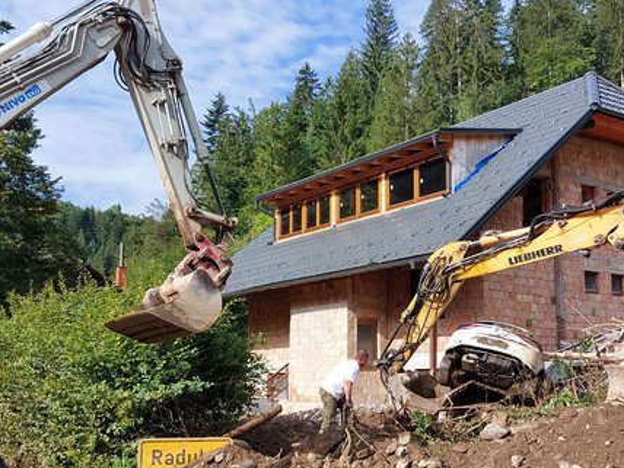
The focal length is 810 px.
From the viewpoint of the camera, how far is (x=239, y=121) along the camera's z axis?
2439 inches

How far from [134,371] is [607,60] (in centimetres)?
6142

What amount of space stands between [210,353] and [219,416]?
3.44ft

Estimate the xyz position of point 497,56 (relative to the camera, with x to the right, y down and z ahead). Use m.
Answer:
(14.75, -14.07, 63.87)

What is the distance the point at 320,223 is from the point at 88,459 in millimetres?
11710

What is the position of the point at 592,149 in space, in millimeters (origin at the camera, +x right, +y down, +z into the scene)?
(6708, -2019, 19057)

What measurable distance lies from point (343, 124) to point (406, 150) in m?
38.5

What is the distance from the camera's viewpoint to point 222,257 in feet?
27.4

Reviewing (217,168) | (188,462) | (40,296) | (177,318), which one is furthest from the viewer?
(217,168)

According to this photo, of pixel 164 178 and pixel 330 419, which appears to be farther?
pixel 330 419

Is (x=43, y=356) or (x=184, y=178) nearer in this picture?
(x=184, y=178)

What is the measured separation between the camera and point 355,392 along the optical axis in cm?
1313

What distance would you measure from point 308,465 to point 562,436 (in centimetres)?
291

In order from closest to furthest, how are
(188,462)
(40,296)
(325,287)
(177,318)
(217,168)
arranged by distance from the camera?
(177,318) → (188,462) → (40,296) → (325,287) → (217,168)

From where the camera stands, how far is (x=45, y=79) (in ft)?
28.4

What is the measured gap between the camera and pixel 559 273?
693 inches

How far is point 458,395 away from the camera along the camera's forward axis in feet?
39.0

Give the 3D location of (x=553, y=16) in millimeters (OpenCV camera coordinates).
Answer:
(21529, -19339, 71776)

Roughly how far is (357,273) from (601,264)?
5.97 m

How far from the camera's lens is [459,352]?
11968 millimetres

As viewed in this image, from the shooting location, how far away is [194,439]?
10.5 m

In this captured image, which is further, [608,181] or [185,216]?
[608,181]

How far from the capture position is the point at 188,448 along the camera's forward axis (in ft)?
34.1
